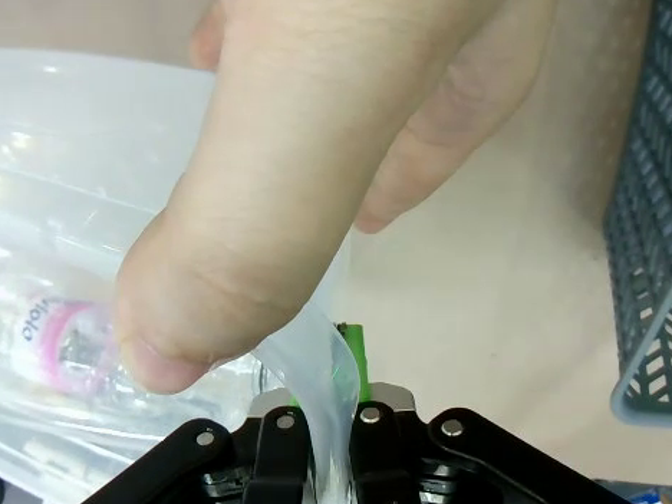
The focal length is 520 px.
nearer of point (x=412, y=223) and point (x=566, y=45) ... Point (x=566, y=45).
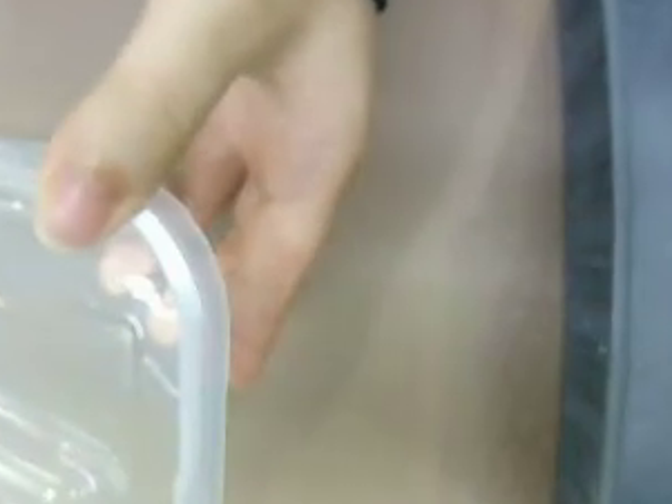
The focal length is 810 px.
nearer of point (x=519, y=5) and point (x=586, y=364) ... Point (x=586, y=364).
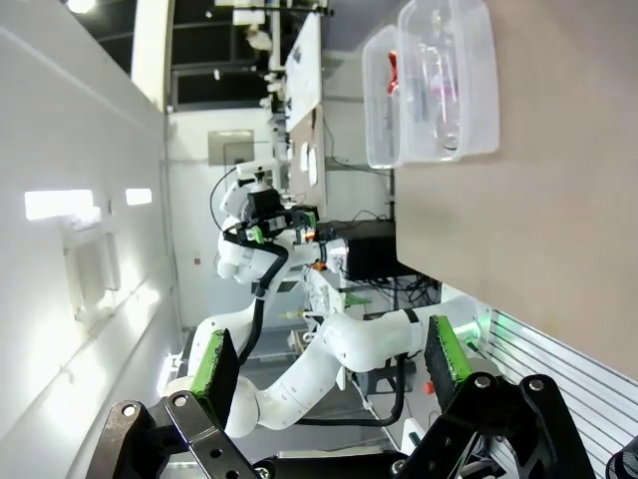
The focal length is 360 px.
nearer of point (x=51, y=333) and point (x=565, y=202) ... Point (x=565, y=202).
